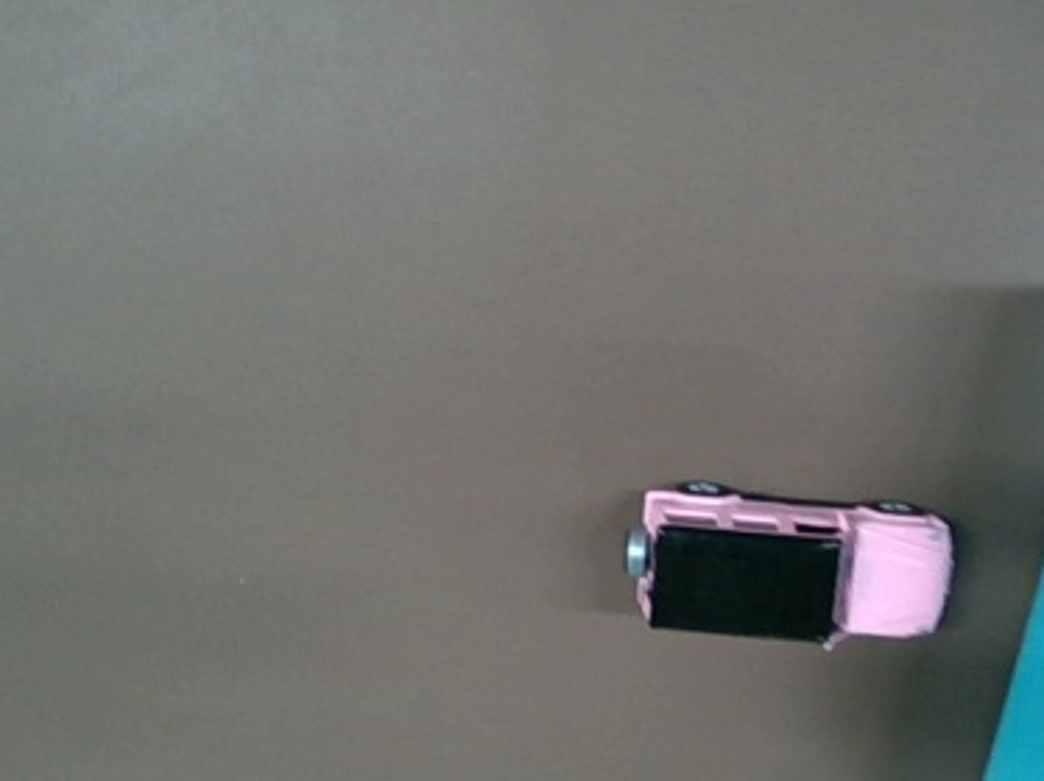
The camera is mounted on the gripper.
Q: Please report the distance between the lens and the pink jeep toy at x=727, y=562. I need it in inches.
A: about 15.4 inches
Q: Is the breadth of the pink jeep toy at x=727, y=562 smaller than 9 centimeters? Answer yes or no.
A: yes
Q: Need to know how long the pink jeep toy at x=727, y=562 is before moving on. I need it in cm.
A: about 12.0 centimeters
